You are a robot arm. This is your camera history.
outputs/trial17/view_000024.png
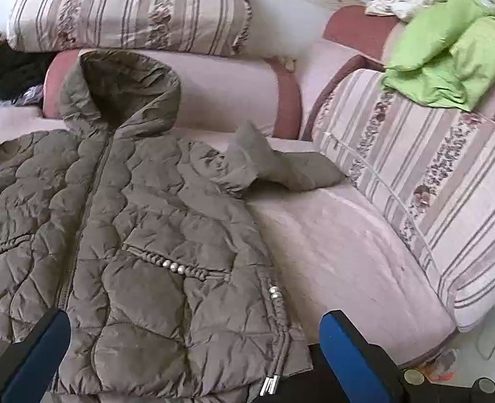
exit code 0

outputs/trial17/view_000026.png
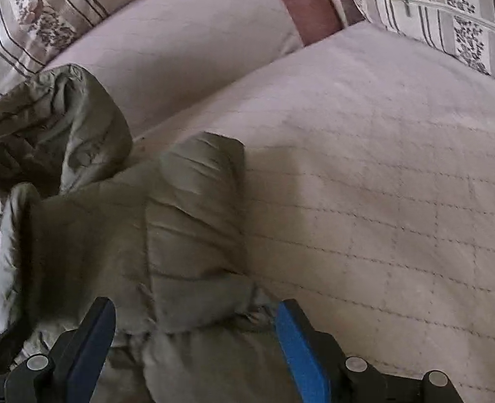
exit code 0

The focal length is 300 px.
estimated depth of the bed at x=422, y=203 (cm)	22
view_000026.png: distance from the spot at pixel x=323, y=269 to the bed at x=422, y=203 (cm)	10
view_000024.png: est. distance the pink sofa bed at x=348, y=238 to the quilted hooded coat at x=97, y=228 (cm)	45
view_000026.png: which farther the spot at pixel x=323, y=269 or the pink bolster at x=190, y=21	pink bolster at x=190, y=21
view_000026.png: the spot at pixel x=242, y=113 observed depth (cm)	41
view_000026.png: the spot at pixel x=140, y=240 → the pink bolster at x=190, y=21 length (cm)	41
